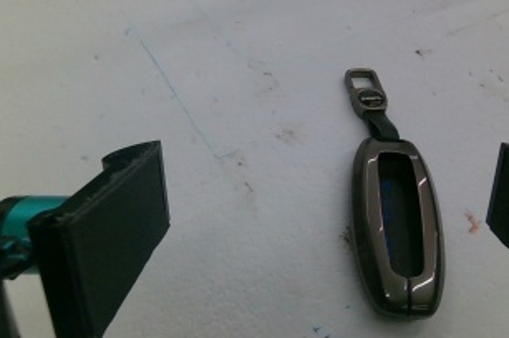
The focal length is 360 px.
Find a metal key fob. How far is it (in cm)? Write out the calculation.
Position in the image: (398, 236)
Edge pixels: (353, 196), (434, 189)
Span in pixels = √((434 - 353)² + (196 - 189)²) = 81 px
Physical span ≈ 4.0 cm
Distance = focal length · physical span / span in pixels = 360 · 4.0 / 81 = 17.8 cm
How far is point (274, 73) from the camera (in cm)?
25.0
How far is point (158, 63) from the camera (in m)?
0.251
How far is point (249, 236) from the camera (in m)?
0.170
